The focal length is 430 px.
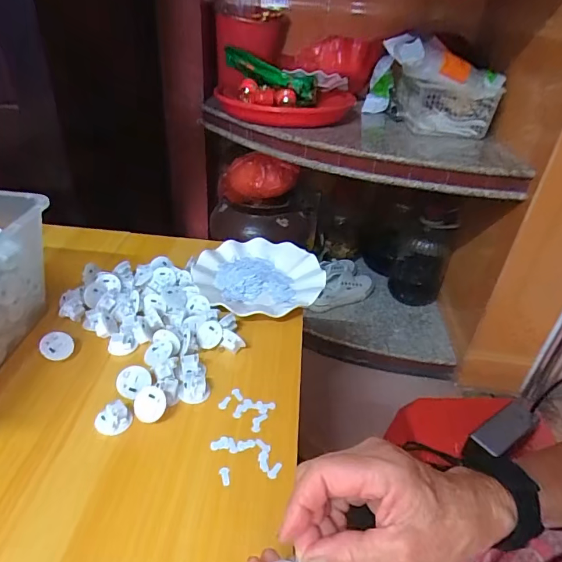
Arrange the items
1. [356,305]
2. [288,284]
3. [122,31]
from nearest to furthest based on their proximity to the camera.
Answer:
[288,284] → [122,31] → [356,305]

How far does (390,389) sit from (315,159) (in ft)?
2.168

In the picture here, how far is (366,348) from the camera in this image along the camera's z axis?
1183mm

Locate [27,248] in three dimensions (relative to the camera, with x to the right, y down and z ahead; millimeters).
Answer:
(-283, -36, 477)

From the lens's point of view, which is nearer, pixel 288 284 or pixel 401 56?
pixel 288 284

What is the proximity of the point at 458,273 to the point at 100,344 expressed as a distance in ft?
3.378

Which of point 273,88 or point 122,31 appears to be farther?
point 273,88

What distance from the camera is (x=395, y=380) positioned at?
3.877ft

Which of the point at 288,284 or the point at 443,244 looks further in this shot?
the point at 443,244

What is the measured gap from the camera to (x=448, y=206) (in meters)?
1.260

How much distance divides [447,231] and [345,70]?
1.692 ft

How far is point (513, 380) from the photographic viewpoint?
3.650 ft

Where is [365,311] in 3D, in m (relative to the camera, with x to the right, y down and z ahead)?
(0.260, 0.094, 1.310)

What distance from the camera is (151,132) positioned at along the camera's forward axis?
1159 millimetres

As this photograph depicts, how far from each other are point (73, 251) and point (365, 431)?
0.852 metres

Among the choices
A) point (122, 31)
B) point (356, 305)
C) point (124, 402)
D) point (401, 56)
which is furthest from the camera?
point (356, 305)

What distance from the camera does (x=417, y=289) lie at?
1.342m

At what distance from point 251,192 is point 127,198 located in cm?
43.2

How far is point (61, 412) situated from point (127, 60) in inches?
30.40

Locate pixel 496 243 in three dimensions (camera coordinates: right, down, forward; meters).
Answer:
(0.581, -0.101, 1.151)

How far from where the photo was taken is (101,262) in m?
0.683

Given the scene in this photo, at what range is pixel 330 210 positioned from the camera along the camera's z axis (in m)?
1.374

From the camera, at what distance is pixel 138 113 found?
3.572ft
